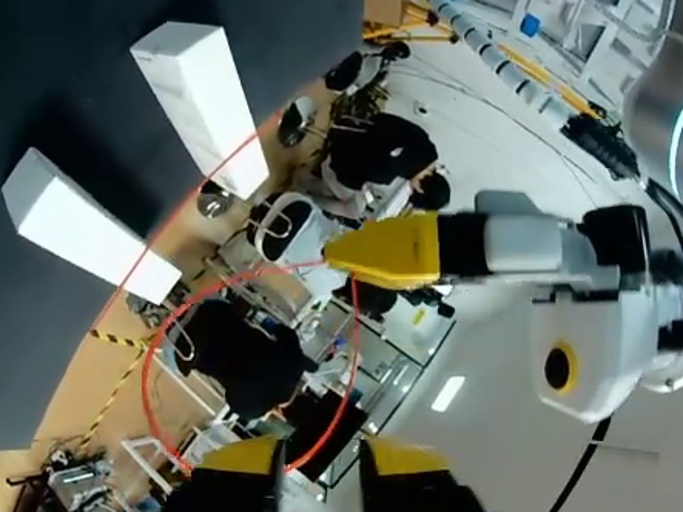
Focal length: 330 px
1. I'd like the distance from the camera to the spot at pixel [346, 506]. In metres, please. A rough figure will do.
Depth: 4.0 meters.
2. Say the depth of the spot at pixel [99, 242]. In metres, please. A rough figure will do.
It's about 0.3 meters away.
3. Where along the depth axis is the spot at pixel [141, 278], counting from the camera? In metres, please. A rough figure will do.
0.4 meters or so.
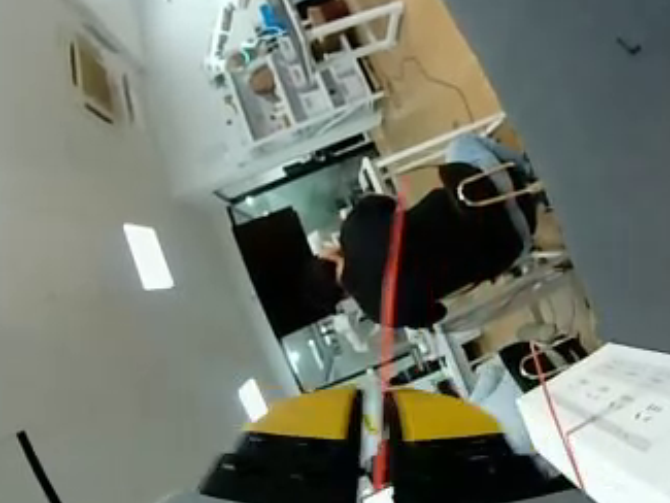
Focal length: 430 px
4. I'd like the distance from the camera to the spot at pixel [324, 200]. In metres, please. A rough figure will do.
Depth: 6.2 meters.
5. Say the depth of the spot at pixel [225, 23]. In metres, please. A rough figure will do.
It's about 2.2 meters away.
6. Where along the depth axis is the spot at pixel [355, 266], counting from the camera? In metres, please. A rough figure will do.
1.5 meters or so.
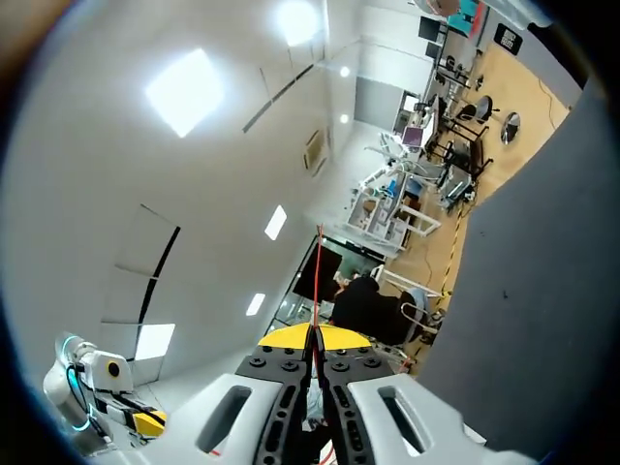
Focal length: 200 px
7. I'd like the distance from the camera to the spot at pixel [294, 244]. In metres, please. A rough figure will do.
Depth: 5.4 meters.
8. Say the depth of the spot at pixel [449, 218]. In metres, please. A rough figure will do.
It's about 2.3 meters away.
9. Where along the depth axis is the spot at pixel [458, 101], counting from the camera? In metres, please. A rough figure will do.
2.6 meters or so.
